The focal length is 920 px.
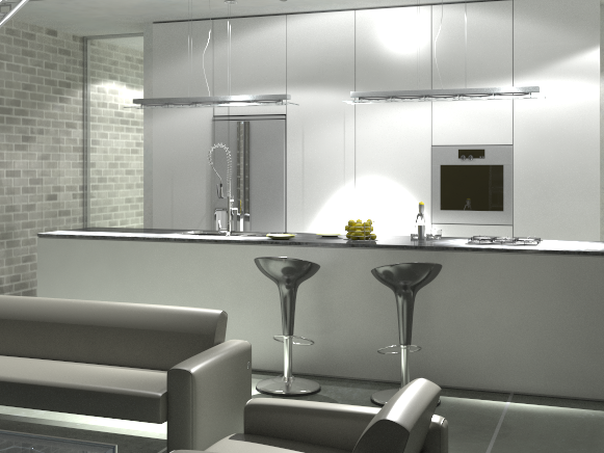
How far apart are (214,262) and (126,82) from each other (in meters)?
3.72

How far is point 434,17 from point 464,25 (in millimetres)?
279

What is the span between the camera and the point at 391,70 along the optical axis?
8427 millimetres

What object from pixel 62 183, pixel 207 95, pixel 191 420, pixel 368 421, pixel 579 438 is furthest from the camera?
pixel 62 183

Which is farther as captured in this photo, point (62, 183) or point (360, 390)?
point (62, 183)

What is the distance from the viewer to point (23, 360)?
532 cm

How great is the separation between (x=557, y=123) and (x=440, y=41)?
124 centimetres

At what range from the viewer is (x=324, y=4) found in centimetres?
828

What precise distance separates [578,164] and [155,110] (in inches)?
159

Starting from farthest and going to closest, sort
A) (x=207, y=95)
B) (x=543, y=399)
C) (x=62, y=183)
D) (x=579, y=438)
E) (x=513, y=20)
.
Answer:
(x=62, y=183) → (x=207, y=95) → (x=513, y=20) → (x=543, y=399) → (x=579, y=438)

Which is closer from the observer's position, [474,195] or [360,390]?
[360,390]

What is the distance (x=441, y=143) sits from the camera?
8.34 m

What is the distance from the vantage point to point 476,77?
820cm

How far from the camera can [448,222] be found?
27.4ft

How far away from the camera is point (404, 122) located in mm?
8419

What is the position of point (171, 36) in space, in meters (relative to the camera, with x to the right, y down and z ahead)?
(-1.31, -1.90, 9.07)

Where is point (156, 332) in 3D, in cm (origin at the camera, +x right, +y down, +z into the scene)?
(-84, 61, 529)

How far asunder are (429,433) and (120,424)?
2.42 metres

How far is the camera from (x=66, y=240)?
7.40 metres

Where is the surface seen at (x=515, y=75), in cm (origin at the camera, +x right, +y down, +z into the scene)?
(184, -132, 810)

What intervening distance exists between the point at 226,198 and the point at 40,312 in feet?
11.8

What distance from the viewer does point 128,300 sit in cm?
725

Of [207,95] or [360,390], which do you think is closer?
[360,390]
